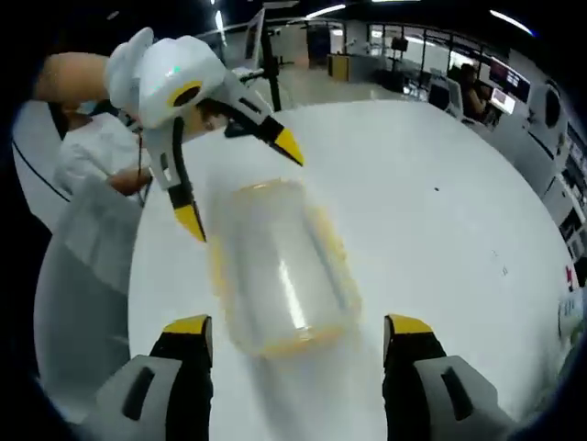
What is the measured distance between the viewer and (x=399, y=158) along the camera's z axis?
1.196 ft

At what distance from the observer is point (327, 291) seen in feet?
0.717

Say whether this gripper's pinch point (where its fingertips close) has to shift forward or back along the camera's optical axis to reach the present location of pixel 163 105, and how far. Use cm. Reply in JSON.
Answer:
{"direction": "back", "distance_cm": 3.6}

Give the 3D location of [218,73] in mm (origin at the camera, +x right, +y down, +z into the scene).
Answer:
(-58, -115, 103)

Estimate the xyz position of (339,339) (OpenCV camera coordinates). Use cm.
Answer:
(4.7, 12.3, 18.3)

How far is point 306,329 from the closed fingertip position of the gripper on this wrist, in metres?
0.089

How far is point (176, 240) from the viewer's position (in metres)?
0.283

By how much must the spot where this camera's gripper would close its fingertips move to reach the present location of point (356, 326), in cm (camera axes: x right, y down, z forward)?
(5.5, 5.6, 6.2)

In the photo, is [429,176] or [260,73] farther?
[260,73]

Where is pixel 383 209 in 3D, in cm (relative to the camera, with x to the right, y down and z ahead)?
(13.7, -2.8, 28.4)

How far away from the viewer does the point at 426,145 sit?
402 millimetres

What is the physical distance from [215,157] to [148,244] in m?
0.259

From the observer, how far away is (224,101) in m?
0.147

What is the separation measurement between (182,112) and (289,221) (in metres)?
0.205

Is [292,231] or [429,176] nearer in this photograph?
[292,231]

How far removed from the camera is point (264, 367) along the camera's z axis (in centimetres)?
16.9

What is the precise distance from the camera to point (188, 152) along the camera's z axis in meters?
0.472

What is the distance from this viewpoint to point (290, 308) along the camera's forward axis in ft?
0.690

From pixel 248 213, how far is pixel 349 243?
0.162 m

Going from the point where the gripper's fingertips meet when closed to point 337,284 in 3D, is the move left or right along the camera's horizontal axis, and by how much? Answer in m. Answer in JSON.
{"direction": "right", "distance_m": 0.037}

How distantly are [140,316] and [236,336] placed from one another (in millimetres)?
171

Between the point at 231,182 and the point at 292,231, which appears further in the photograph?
the point at 231,182

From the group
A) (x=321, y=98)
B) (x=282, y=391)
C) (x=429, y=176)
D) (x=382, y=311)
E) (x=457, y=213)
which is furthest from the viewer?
(x=321, y=98)

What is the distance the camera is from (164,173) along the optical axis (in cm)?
14.7

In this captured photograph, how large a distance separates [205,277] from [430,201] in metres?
0.385

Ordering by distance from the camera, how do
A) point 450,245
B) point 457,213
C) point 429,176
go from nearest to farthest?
point 450,245 → point 457,213 → point 429,176

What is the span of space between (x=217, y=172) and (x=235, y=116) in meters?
0.246
